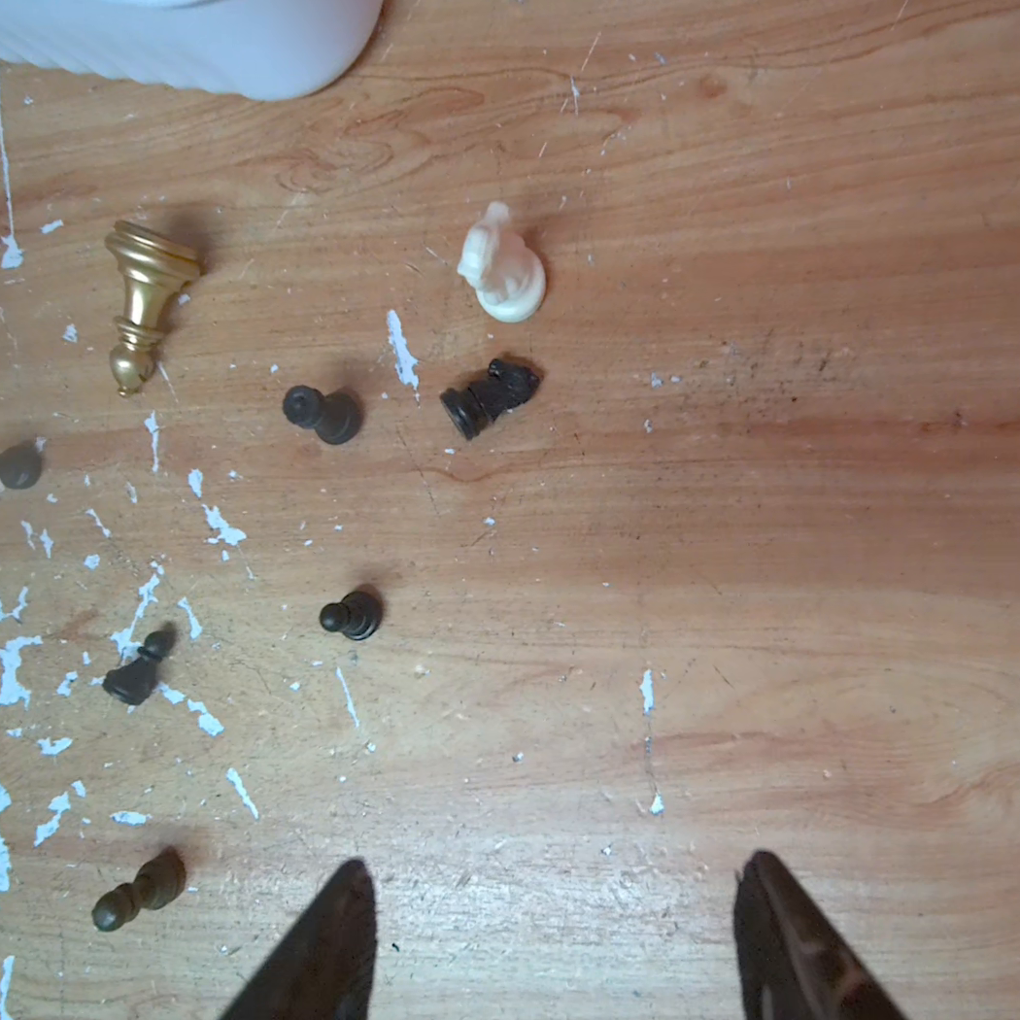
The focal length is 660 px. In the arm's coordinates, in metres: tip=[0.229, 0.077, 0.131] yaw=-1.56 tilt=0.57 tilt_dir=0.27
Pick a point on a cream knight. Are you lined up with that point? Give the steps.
Cream knight: pixel (502, 265)
Where the gripper would land: (624, 721)
Offset right in the picture ≈ -0.036 m
Offset up in the picture ≈ 0.133 m
Picture right, in the arm's axes = (cos(yaw), sin(yaw)) = (cos(-1.56), sin(-1.56)) = (0.011, -1.000)
Picture up, in the arm's axes = (-sin(yaw), cos(yaw)) = (1.000, 0.011)
Move = offset right · picture right + offset up · picture up = -0.036 · (0.011, -1.000) + 0.133 · (1.000, 0.011) = (0.133, 0.037) m
New position = tip + move = (0.229, 0.077) + (0.133, 0.037) = (0.362, 0.114) m
Length of the move = √(0.133² + 0.037²) = 0.138 m
Lined up (within 0.02 m)? 0.138 ≥ 0.02, so no
